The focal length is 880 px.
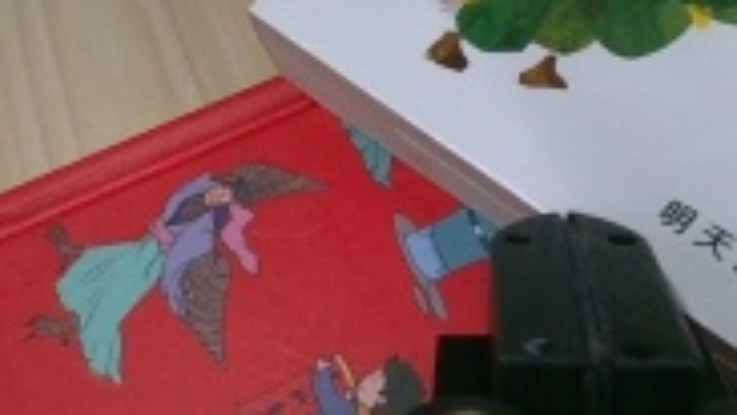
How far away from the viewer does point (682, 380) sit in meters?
0.066

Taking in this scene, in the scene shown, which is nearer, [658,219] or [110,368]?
[658,219]

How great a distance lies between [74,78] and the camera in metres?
0.175

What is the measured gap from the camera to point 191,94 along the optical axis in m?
0.166

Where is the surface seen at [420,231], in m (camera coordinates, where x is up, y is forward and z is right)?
(-0.004, 0.126, 0.008)

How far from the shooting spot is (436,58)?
12.3 centimetres

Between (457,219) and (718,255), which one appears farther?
(457,219)

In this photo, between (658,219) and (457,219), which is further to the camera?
(457,219)

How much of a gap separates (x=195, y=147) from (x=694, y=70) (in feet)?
0.259

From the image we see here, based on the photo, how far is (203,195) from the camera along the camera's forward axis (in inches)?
5.51

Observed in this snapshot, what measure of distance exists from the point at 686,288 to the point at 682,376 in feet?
0.110

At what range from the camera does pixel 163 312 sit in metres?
0.130

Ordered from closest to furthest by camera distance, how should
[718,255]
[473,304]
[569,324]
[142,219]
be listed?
[569,324] → [718,255] → [473,304] → [142,219]

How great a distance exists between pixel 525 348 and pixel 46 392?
0.083 m

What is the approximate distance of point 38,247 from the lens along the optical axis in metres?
0.143

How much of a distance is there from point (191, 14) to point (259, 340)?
0.080m

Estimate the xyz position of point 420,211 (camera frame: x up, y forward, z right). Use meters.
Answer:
(-0.001, 0.128, 0.008)

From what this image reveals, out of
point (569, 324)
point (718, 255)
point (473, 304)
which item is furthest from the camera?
point (473, 304)

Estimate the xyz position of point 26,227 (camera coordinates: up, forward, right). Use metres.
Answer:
(-0.003, 0.146, -0.054)

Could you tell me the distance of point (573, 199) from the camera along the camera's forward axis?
0.104m

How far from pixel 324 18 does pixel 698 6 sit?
5.4 centimetres

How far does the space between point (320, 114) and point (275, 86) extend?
1.1 centimetres

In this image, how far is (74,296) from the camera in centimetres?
13.6
